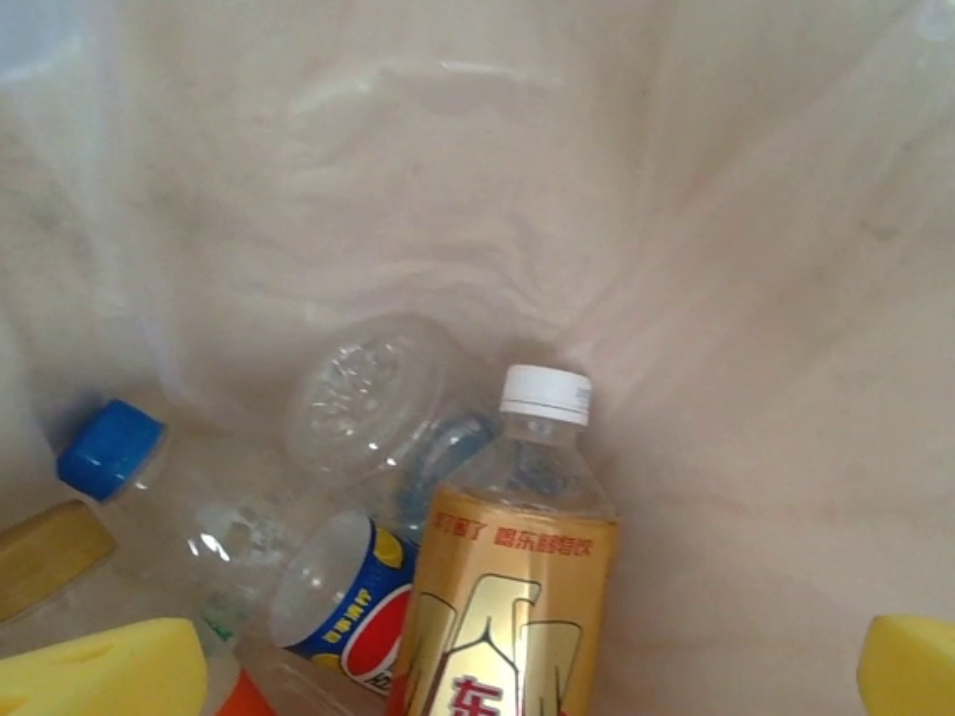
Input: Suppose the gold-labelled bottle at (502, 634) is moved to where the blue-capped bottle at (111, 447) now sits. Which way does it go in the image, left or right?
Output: left
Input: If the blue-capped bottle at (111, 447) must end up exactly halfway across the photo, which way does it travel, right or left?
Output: right
